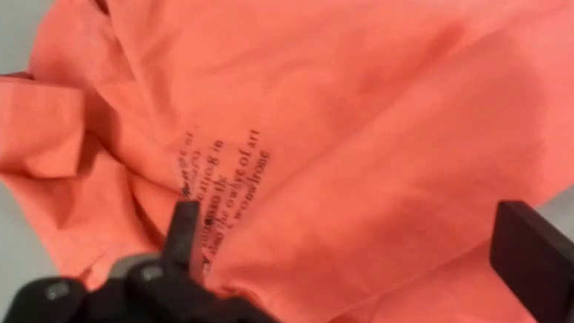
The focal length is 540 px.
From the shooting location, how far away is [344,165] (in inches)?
10.06

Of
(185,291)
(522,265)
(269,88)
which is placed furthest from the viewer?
(269,88)

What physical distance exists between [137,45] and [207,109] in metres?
0.054

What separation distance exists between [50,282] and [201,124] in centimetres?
19.0

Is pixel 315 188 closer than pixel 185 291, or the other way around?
pixel 185 291

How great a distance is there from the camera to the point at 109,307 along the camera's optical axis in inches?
4.32

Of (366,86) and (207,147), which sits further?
(207,147)

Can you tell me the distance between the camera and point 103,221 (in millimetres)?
335

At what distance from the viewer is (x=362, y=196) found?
0.254m

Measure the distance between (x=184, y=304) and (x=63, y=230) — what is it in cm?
27.2

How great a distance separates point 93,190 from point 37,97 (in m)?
0.068

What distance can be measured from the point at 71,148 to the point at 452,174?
229 millimetres

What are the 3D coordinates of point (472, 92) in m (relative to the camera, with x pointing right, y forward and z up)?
(0.076, 0.231, 0.029)

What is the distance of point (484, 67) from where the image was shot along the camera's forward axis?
0.756 feet

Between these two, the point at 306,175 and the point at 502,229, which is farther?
the point at 306,175

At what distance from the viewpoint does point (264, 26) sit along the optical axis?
26.7 centimetres

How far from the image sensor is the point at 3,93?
0.330 m

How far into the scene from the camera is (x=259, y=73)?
0.273 m

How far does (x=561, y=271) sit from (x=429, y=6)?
0.452 ft

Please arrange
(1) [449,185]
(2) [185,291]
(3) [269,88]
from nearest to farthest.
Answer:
(2) [185,291] < (1) [449,185] < (3) [269,88]

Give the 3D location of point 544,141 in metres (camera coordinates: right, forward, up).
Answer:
(0.106, 0.233, 0.008)

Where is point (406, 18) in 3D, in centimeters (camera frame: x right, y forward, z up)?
(5.2, 24.1, 6.3)

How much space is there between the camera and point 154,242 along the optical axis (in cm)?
33.8
